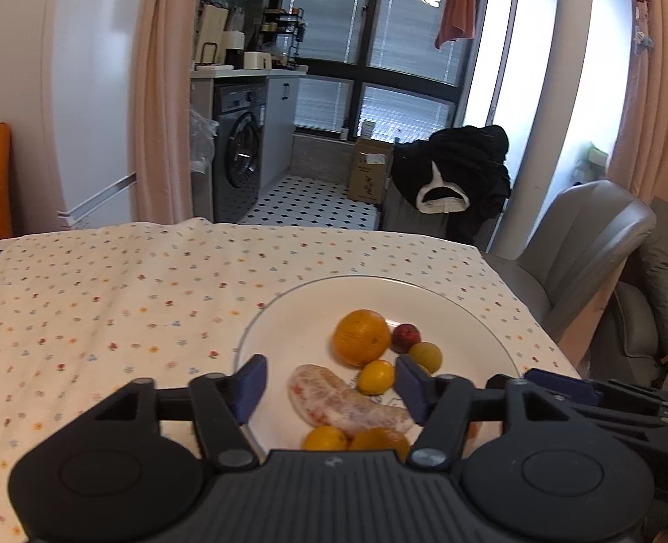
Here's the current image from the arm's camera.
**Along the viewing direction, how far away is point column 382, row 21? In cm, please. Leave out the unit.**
197.5

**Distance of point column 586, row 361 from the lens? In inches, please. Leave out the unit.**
38.0

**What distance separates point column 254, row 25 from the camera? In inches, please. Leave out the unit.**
78.6

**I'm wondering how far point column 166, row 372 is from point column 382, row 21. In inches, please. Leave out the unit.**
106.7

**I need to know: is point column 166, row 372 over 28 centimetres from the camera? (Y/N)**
N.

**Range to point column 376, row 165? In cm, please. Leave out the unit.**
226.3

